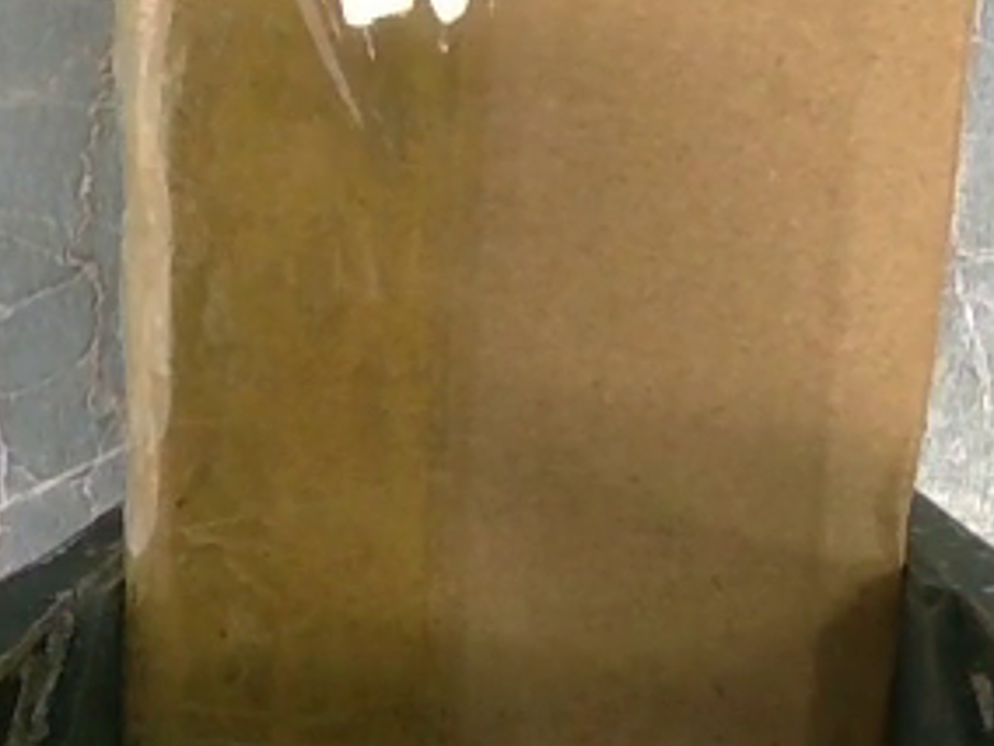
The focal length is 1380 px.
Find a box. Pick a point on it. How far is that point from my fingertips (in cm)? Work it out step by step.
Where the fingertips would meet: at (517, 481), depth ≈ 14.9 cm
Box: at (544, 33), depth ≈ 9.3 cm
Ahead = object depth − fingertip depth = 9.3 − 14.9 = -5.6 cm
Right of the fingertips ≈ 0.3 cm
Down from the fingertips ≈ -3.8 cm
Distance = √(ahead² + right² + down²) = √((-5.6)² + 0.3² + (-3.8)²) = 6.8 cm
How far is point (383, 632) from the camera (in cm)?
10.0
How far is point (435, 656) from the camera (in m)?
0.100
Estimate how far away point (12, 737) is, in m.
0.084
